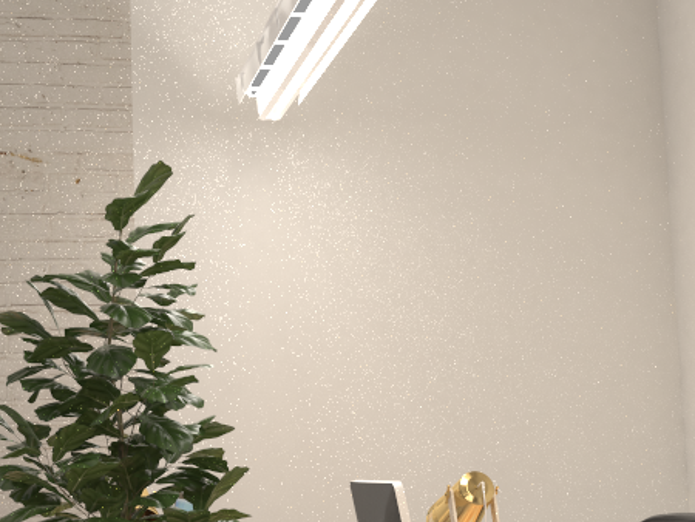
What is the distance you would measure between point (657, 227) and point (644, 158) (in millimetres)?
265

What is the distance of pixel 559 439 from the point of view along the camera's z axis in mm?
4877

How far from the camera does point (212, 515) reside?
2286mm

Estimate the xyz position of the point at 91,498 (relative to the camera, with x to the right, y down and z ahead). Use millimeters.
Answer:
(-414, 384, 2214)

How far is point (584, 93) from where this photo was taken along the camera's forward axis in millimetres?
5098

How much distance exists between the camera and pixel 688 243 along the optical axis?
4.96 metres

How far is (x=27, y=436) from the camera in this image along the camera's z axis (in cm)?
236

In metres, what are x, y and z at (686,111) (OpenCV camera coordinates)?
(1.23, -0.54, 4.98)

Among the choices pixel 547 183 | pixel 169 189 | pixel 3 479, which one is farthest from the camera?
pixel 547 183

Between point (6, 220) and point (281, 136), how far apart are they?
3.22 feet

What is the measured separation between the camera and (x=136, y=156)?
468 centimetres

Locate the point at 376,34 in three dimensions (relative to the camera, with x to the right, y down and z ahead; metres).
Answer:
(0.10, -0.81, 4.94)

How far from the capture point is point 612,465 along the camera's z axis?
16.1 ft

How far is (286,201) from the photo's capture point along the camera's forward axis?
4.78 metres

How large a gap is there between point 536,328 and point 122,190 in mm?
1543

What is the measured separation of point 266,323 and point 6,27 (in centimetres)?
133

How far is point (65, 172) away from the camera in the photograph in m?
4.62

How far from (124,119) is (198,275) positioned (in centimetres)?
59

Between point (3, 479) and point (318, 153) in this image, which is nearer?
point (3, 479)

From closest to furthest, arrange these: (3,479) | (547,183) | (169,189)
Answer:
(3,479), (169,189), (547,183)

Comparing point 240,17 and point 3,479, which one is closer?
point 3,479

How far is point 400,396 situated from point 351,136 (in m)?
0.93
